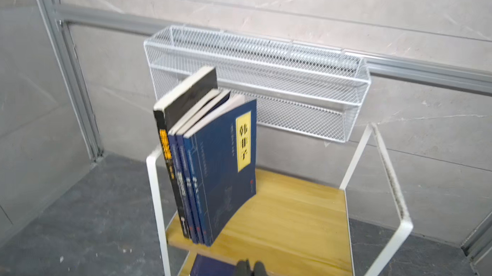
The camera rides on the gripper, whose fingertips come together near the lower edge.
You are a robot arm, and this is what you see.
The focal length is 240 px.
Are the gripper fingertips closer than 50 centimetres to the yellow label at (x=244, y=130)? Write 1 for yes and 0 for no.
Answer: 1
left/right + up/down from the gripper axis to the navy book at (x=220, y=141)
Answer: left 1.8 inches, then down 2.4 inches
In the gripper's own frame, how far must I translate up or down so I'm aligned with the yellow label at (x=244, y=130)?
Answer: down 2.5 inches
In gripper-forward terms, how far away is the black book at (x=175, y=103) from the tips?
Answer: approx. 8.2 inches
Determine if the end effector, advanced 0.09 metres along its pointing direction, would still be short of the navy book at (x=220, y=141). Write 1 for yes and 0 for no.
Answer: 1
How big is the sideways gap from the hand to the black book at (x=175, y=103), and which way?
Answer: left 3.8 inches
